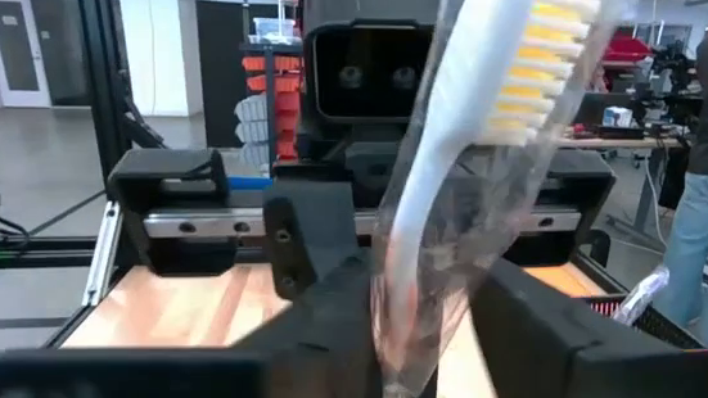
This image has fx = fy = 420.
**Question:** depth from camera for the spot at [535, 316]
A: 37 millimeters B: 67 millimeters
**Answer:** B

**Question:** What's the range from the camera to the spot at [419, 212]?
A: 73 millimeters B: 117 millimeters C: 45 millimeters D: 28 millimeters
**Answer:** A

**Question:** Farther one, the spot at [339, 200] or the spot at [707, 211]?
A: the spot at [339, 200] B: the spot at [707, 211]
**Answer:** B

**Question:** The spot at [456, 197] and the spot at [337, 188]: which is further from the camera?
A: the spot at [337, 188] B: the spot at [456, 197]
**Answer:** A

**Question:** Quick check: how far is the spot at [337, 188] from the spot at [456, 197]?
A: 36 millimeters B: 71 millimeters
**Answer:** B

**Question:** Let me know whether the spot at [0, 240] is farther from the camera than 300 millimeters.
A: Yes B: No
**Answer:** A

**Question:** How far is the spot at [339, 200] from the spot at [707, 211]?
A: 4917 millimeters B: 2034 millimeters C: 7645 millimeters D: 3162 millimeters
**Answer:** B

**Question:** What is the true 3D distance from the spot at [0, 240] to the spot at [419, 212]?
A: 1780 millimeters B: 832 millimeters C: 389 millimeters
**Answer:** B

